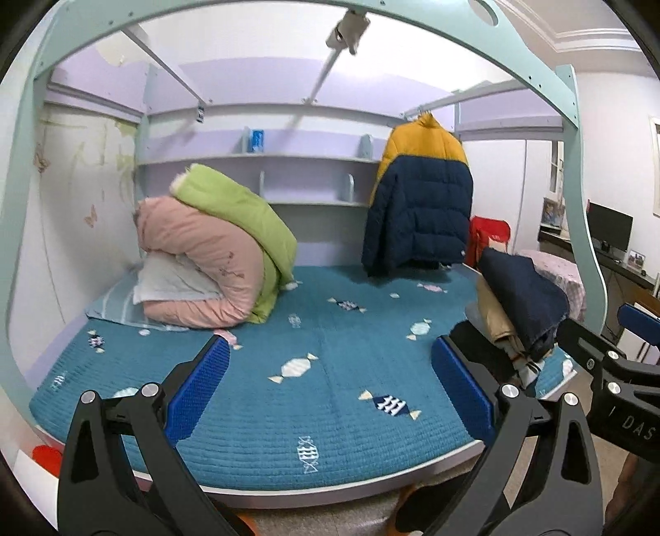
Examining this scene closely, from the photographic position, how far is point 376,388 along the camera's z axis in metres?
0.608

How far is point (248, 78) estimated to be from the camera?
989mm

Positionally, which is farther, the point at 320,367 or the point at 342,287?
the point at 342,287

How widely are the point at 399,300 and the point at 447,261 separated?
345mm

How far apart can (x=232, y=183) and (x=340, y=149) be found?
615mm

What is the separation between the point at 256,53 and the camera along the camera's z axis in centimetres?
94.8

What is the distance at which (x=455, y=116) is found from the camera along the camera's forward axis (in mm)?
1251

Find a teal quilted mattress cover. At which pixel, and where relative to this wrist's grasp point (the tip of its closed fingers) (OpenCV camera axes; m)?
(330, 412), offset (0.000, 0.311, 0.396)

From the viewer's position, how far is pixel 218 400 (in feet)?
1.686

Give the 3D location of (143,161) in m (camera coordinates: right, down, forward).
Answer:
(-1.004, -0.564, 1.000)

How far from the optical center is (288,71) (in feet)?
3.334

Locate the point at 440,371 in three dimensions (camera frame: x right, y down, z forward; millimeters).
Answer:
(50, 47, 100)

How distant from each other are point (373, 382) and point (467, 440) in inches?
12.15

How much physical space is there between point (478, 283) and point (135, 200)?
1.558m

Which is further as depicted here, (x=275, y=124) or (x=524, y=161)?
(x=524, y=161)

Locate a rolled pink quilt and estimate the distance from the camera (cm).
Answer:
[201,262], 76.6 cm

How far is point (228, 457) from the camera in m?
0.371

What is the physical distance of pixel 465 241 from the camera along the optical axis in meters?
1.148

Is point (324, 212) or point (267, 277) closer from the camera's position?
point (267, 277)
